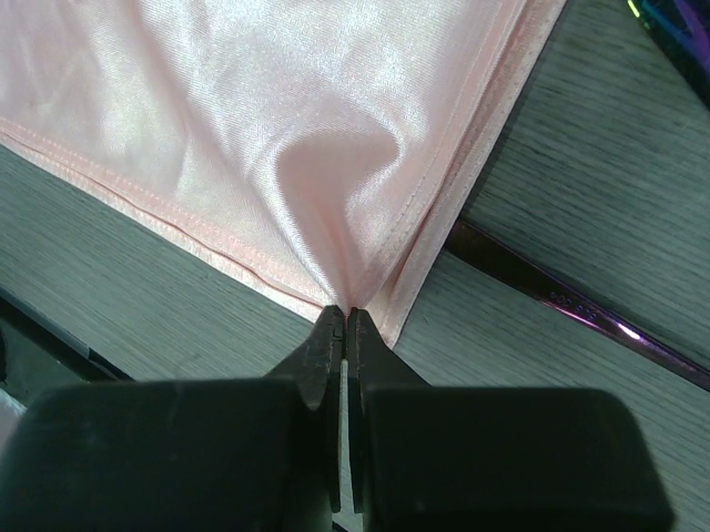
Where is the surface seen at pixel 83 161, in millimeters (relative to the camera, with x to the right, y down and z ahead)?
(-125, -48, 197)

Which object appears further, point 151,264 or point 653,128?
point 151,264

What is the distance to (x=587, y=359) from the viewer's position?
13.4 cm

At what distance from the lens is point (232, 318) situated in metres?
0.202

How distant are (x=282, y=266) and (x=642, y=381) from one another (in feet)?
0.416

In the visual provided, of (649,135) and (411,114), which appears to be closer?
(649,135)

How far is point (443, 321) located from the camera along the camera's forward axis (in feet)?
0.496

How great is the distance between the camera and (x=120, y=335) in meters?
0.256

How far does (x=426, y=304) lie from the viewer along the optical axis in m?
0.151

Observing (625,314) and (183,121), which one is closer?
(625,314)

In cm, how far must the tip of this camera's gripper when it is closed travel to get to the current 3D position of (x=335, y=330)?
3.2

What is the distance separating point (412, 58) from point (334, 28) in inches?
0.98

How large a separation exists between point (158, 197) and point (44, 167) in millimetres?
73

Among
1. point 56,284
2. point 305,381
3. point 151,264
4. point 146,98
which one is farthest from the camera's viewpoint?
point 56,284

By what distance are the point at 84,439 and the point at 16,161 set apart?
0.253 m

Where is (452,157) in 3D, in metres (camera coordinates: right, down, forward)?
(0.027, -0.030, 0.123)

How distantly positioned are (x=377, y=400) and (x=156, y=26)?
0.163 metres

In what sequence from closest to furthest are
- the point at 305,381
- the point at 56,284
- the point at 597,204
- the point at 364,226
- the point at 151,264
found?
1. the point at 305,381
2. the point at 597,204
3. the point at 364,226
4. the point at 151,264
5. the point at 56,284

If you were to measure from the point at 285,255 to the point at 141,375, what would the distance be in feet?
0.535

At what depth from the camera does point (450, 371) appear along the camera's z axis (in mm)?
160

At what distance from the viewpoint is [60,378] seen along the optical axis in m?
0.319

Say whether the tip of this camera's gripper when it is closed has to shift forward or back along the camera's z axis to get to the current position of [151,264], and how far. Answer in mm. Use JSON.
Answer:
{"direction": "forward", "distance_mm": 61}

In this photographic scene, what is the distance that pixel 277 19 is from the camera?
12.9 cm

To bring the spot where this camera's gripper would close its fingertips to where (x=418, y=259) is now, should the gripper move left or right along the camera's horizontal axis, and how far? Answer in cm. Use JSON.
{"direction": "right", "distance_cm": 2.3}

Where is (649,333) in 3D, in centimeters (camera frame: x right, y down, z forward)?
(8.3, 1.9, 12.2)

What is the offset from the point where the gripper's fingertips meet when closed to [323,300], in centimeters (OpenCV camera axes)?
(-1.0, -0.4, 1.6)

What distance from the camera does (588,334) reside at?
130mm
